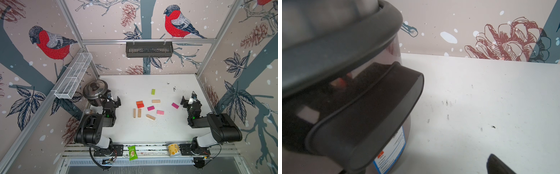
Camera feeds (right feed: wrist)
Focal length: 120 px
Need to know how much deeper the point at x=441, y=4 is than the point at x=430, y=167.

209 mm.

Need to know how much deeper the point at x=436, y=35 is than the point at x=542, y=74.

111 mm.

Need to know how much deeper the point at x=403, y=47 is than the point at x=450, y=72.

134 mm.

